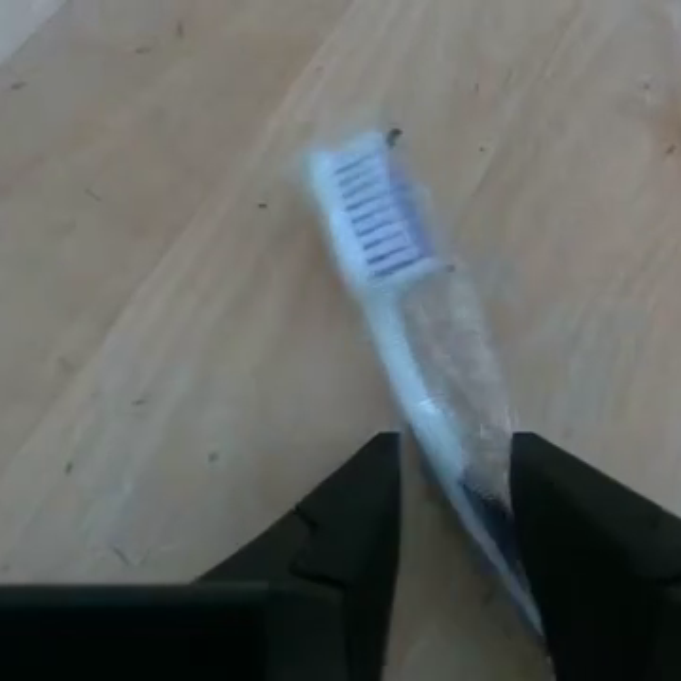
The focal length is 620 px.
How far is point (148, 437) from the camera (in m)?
0.096
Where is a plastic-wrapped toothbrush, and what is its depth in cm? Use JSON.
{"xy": [409, 284], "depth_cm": 10.9}
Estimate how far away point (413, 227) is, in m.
0.113
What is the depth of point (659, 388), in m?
0.115
